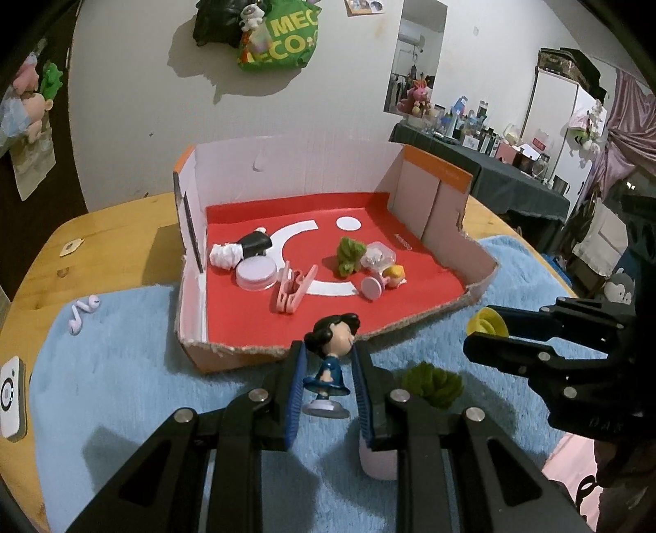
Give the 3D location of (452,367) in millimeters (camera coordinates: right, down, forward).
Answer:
(105, 71, 188)

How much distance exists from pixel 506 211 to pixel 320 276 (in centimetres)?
116.5

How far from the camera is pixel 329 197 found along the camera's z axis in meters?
0.328

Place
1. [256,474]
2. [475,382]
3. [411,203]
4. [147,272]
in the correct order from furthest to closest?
[411,203] → [147,272] → [475,382] → [256,474]

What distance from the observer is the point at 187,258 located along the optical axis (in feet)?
0.589

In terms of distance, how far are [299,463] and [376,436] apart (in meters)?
0.099

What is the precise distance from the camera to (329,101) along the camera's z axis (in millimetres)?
1034

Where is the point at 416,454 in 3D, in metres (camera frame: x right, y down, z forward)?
(0.023, 0.045, 0.052)

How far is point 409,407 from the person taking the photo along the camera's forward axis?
7.1 cm

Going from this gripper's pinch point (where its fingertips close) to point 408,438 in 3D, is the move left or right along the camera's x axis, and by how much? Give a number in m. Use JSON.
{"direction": "right", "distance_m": 0.023}

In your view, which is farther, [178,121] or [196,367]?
[178,121]

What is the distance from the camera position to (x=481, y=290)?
0.209 metres

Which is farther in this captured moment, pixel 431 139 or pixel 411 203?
pixel 431 139

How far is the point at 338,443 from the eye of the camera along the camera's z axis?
0.141 m

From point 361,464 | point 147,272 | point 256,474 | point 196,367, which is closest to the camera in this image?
point 256,474

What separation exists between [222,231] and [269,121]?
107.1 centimetres

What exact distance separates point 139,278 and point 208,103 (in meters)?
1.127

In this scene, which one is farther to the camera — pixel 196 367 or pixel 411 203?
pixel 411 203

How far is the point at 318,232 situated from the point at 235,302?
14.4cm

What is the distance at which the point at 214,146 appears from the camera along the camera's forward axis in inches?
9.02

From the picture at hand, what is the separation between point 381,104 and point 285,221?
4.103 ft

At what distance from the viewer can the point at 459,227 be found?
0.844 ft

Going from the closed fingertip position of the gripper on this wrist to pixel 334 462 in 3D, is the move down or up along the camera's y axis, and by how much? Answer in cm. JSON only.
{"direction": "down", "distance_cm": 7.9}

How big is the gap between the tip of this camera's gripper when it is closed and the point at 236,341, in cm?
8.5

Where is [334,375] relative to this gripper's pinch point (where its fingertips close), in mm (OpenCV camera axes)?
(3, 6, -24)

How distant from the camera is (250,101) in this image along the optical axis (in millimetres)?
928

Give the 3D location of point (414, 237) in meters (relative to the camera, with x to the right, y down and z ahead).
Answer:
(0.115, -0.063, 0.318)
